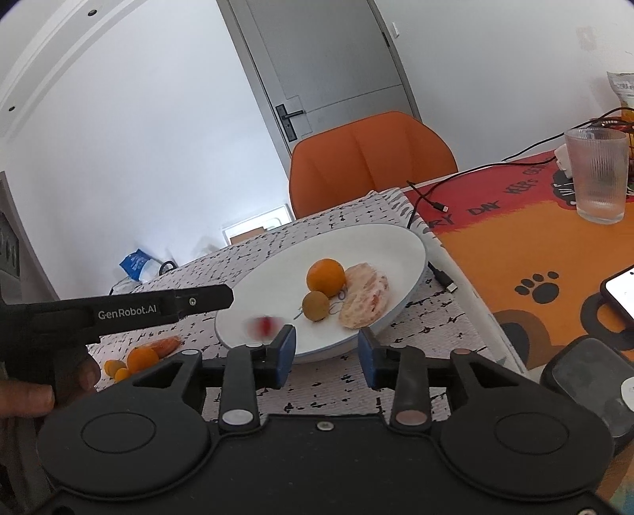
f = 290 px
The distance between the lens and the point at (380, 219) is 436mm.
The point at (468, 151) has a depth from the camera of 1152mm.
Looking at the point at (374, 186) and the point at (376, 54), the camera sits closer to the point at (374, 186).
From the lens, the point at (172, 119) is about 1532mm away.
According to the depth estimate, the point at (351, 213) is 492mm from the camera.
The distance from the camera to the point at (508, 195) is 369mm.
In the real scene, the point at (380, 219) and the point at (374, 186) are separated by 422mm, point to point.
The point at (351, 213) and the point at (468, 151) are 980mm apart.
